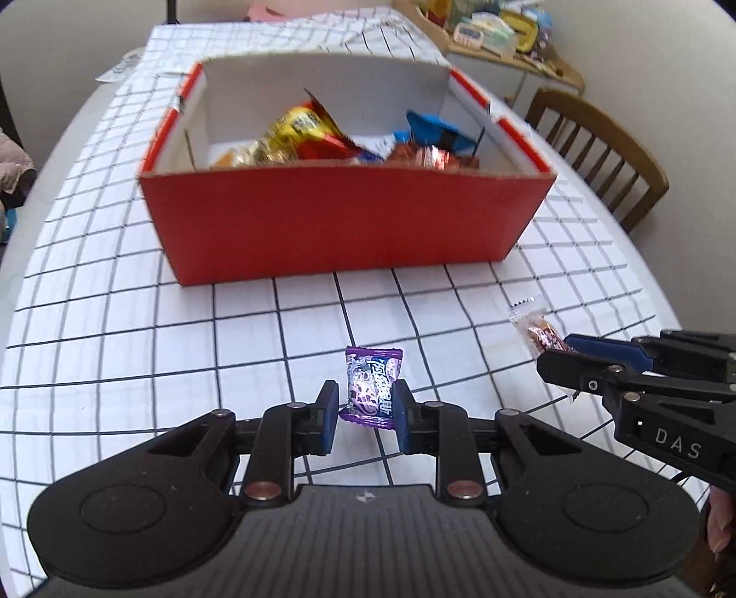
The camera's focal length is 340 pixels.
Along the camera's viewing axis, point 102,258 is 0.24 metres out.
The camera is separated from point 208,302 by 0.24 metres.
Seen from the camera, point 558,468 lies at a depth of 0.06 metres.
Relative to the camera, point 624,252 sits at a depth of 0.36 metres.
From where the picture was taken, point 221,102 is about 0.30 metres away.
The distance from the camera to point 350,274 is 0.27 metres.
